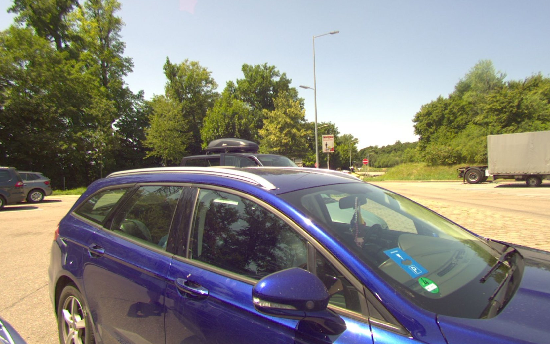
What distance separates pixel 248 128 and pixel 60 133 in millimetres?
17431

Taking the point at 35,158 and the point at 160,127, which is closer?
the point at 35,158

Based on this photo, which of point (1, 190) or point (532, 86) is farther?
point (532, 86)

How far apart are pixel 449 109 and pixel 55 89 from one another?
153 ft

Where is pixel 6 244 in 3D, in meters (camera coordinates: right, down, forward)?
(-5.60, 1.47, 6.77)

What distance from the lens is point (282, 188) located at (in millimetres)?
2503

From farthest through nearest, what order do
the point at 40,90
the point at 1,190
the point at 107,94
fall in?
the point at 107,94 → the point at 40,90 → the point at 1,190

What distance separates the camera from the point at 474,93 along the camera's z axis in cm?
4396

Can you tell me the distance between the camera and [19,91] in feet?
83.3

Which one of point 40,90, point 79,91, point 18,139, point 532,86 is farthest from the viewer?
point 532,86

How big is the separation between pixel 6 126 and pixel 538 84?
53.6 metres

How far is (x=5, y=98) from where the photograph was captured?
886 inches

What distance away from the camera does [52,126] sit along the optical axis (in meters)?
26.7

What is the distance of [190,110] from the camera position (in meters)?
45.5

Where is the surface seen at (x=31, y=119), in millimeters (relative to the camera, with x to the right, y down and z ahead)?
(-18912, -3955, 25056)

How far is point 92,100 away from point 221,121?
12.1 meters

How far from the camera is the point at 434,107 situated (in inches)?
1877

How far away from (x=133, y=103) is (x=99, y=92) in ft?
38.0

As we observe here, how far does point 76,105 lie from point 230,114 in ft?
45.7

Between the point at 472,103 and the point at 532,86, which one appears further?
the point at 472,103

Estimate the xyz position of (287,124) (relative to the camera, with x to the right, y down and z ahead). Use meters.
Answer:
(0.90, -3.36, 24.17)

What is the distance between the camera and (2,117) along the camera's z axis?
22.3 m

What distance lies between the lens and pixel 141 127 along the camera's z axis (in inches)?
1532
